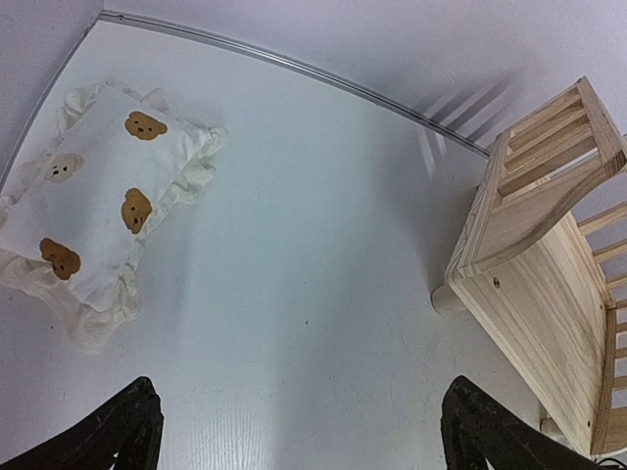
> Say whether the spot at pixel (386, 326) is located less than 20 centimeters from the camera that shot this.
no
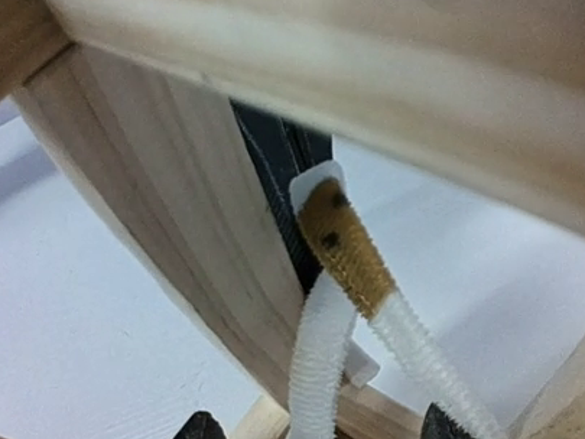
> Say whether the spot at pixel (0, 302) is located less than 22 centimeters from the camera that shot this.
no
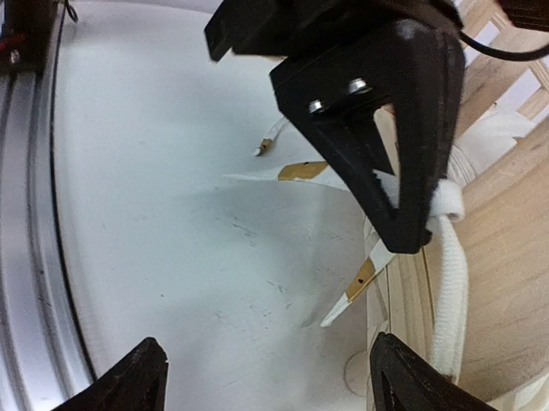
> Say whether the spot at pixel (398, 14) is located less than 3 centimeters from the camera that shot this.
no
